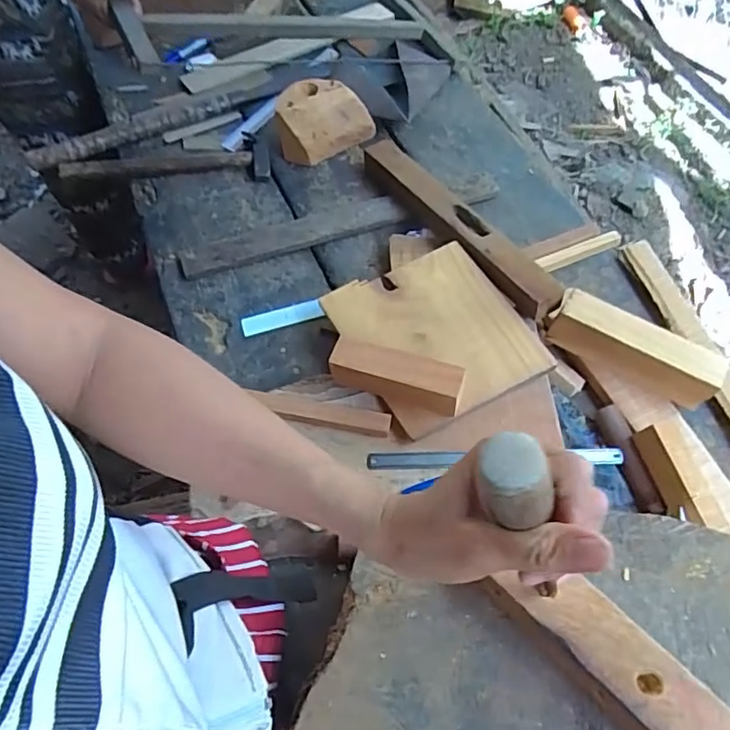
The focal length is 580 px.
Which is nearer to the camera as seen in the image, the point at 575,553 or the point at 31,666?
the point at 31,666

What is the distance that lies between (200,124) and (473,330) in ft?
2.063

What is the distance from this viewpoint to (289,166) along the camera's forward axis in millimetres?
971

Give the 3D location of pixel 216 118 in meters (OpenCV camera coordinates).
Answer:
(-0.254, -0.424, 1.023)

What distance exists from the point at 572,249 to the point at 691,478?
356mm

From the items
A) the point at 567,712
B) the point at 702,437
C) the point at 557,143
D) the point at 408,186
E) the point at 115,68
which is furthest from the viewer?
the point at 557,143

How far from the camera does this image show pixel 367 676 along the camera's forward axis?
0.416 meters

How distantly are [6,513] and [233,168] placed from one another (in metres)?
0.874

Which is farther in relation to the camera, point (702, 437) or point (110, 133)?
point (110, 133)

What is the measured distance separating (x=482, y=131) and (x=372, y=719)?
0.918 metres

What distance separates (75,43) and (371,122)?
0.577 metres

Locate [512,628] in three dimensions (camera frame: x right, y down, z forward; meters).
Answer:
(0.113, 0.201, 0.435)

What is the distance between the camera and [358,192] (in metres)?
0.947

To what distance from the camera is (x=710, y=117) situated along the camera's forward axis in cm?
175.2

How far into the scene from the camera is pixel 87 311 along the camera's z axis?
342 mm

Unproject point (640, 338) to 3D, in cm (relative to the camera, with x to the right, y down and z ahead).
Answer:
(34.1, -3.3, 69.9)

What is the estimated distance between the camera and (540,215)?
2.941ft

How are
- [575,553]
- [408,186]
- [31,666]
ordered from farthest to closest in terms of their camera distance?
1. [408,186]
2. [575,553]
3. [31,666]

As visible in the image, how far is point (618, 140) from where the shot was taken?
5.874 feet

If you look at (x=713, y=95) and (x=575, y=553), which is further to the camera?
(x=713, y=95)

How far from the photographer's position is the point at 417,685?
0.415 m

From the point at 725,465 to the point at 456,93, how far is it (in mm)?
763

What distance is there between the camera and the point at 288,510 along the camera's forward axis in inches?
13.28
